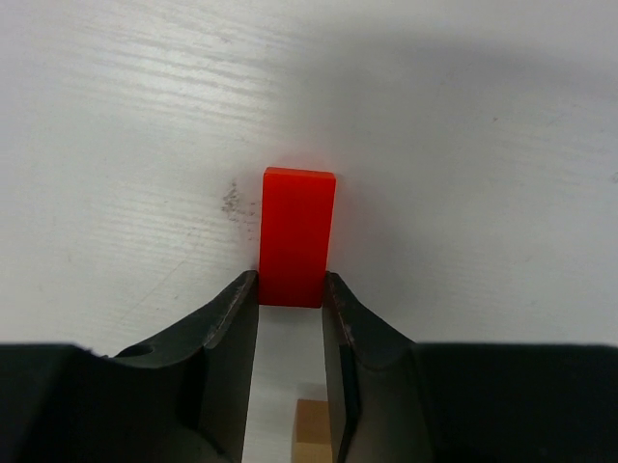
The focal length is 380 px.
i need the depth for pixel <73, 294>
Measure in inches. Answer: The range from the camera to pixel <73, 294> is 6 in.
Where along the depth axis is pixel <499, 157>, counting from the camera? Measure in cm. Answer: The depth of pixel <499, 157> is 13 cm.
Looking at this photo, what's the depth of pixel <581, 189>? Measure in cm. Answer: The camera is separated from pixel <581, 189> by 14 cm.
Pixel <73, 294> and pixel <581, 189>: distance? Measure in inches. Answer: The distance of pixel <73, 294> from pixel <581, 189> is about 8 in.
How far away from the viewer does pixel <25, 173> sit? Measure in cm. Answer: The depth of pixel <25, 173> is 13 cm.
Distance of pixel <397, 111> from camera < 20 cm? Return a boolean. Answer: true
